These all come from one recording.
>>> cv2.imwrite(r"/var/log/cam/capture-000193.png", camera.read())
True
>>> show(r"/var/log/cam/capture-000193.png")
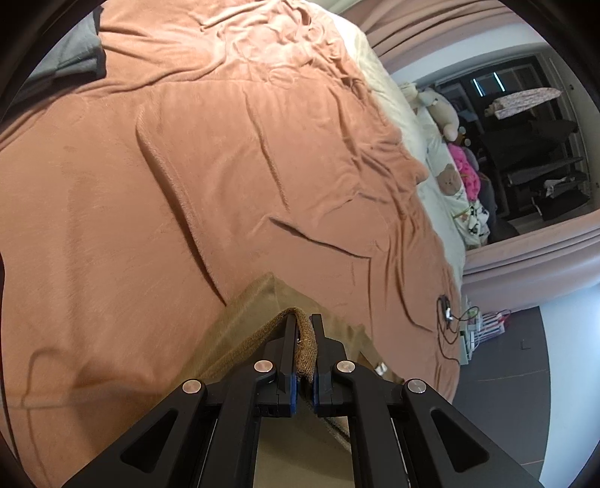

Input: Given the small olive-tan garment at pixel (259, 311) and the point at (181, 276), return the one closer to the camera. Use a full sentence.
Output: Depth-wise, of the small olive-tan garment at pixel (259, 311) and the point at (181, 276), the nearer is the point at (181, 276).
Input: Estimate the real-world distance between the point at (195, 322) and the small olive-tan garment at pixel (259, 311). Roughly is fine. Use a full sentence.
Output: The 3D distance between the point at (195, 322) and the small olive-tan garment at pixel (259, 311) comes to 2 inches.
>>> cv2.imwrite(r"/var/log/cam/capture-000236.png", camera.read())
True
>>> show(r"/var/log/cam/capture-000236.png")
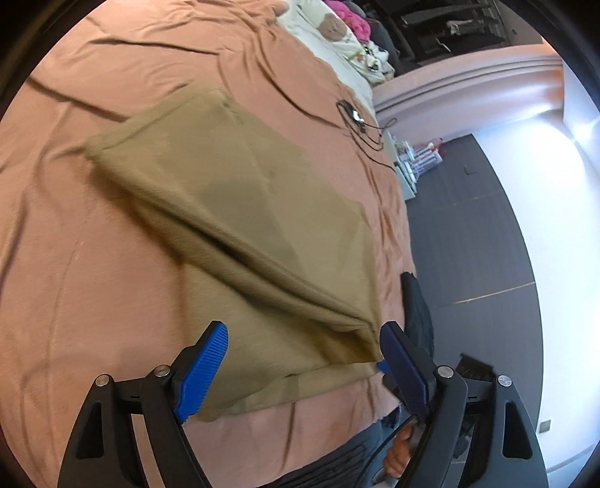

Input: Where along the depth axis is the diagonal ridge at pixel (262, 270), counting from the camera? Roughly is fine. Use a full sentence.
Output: The camera depth at the diagonal ridge at pixel (262, 270) is 7 inches.
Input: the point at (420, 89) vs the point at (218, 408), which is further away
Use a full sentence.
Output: For the point at (420, 89) versus the point at (218, 408), the deeper object is the point at (420, 89).
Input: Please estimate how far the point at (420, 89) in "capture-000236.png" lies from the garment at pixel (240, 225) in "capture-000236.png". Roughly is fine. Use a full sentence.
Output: The straight-line distance between the point at (420, 89) in "capture-000236.png" and the garment at pixel (240, 225) in "capture-000236.png" is 62 inches.
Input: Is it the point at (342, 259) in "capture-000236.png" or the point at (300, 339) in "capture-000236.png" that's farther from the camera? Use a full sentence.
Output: Between the point at (342, 259) in "capture-000236.png" and the point at (300, 339) in "capture-000236.png", the object deeper in the scene is the point at (342, 259) in "capture-000236.png".
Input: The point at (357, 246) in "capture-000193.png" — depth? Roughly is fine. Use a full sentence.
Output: Along the camera's viewing axis, the point at (357, 246) in "capture-000193.png" is 14 inches out.
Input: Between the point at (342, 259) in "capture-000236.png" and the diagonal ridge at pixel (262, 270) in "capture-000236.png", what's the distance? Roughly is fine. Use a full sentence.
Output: Measured in 3D, the distance from the point at (342, 259) in "capture-000236.png" to the diagonal ridge at pixel (262, 270) in "capture-000236.png" is 7 inches.
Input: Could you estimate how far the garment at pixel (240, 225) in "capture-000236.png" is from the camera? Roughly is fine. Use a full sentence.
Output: In camera coordinates, the garment at pixel (240, 225) in "capture-000236.png" has a depth of 7 inches.
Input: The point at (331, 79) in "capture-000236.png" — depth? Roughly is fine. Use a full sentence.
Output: The camera sees the point at (331, 79) in "capture-000236.png" at a depth of 22 inches.
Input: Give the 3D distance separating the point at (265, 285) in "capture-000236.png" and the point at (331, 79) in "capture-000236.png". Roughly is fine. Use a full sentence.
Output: distance from the point at (265, 285) in "capture-000236.png" to the point at (331, 79) in "capture-000236.png" is roughly 27 inches
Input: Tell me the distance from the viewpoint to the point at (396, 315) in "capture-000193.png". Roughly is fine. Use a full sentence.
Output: Along the camera's viewing axis, the point at (396, 315) in "capture-000193.png" is 16 inches out.
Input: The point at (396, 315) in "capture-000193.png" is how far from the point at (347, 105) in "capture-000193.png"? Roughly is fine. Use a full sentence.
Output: Going straight from the point at (347, 105) in "capture-000193.png" to the point at (396, 315) in "capture-000193.png" covers 20 inches.
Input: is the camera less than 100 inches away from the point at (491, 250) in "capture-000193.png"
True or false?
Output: True
